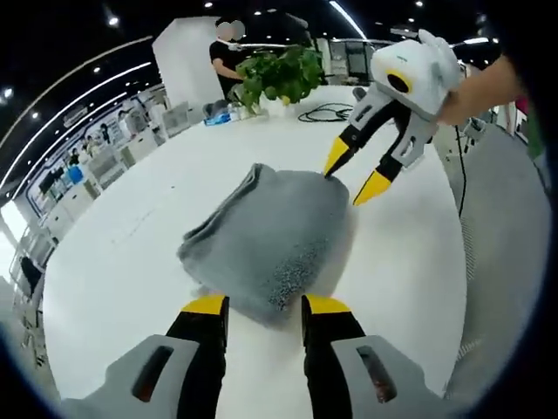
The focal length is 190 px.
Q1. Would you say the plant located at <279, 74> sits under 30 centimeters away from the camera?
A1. Nope.

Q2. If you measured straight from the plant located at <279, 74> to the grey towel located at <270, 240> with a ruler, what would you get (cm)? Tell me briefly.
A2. I'd say 62.2 centimeters.

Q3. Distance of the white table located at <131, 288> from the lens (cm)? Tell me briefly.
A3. Roughly 21.6 centimeters.

